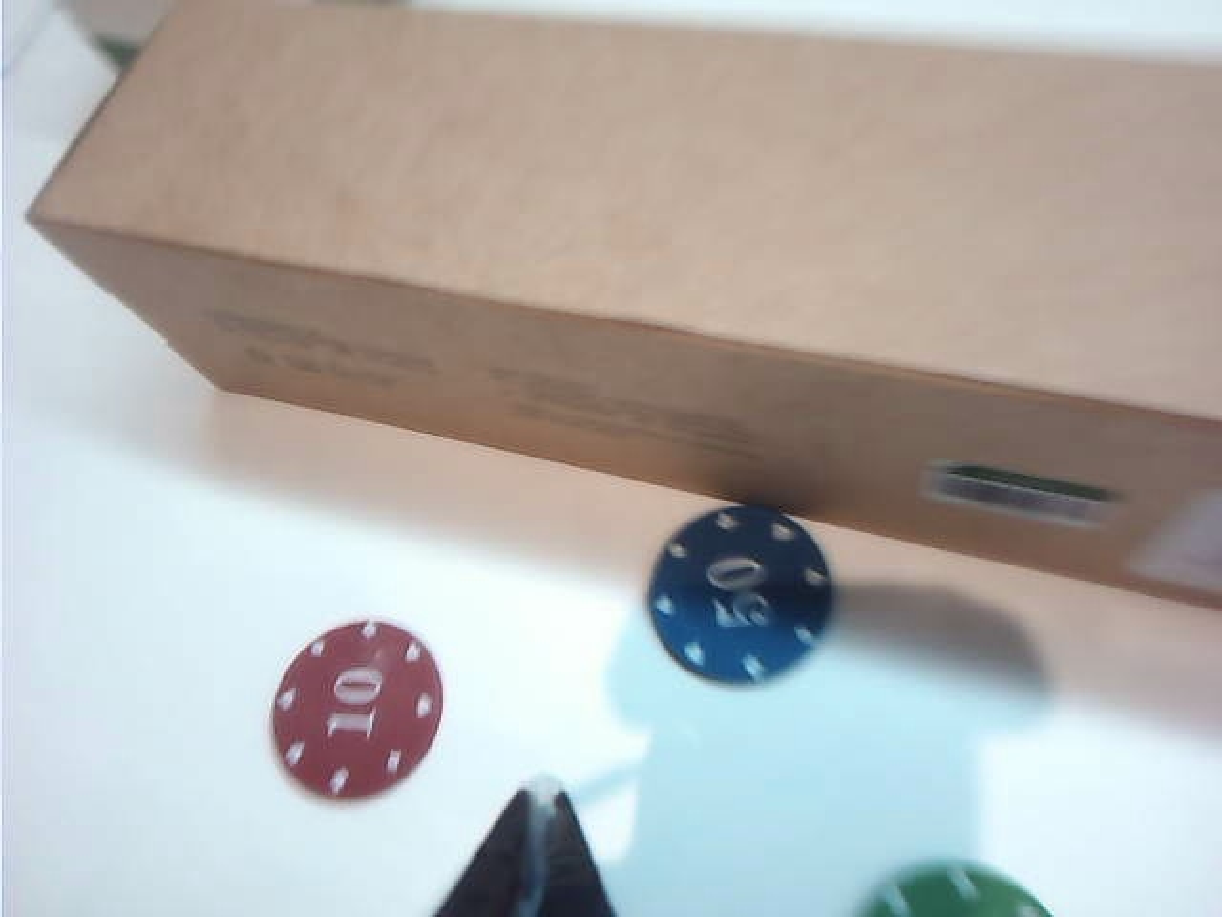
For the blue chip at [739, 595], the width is 39 millimetres.
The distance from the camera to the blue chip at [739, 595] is 183 millimetres.
